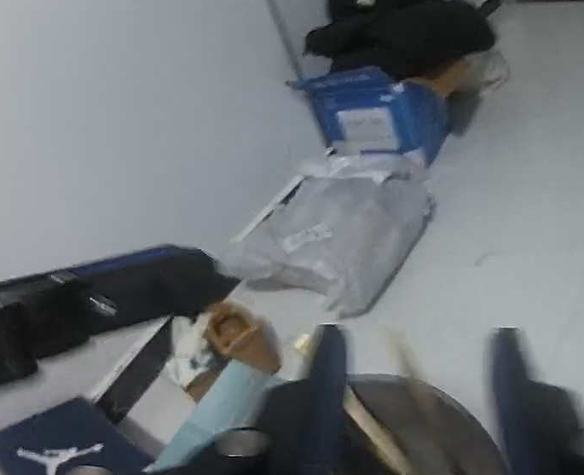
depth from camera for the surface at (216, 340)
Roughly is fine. approx. 1.04 m
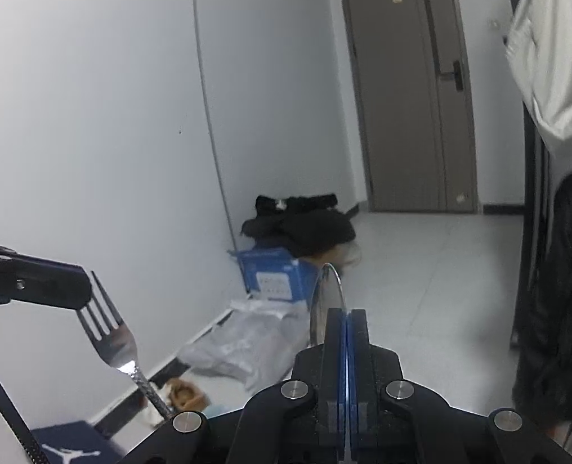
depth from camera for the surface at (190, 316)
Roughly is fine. approx. 1.30 m
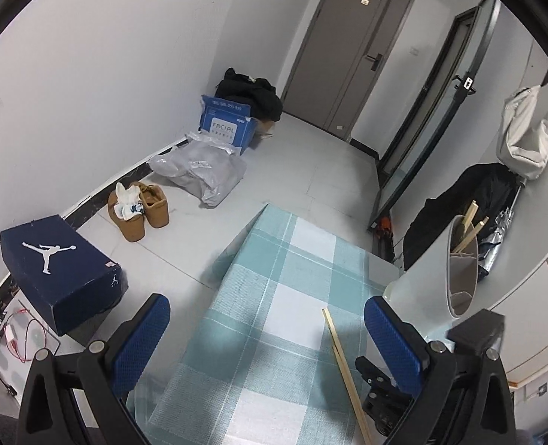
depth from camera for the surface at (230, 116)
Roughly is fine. approx. 1.16 m
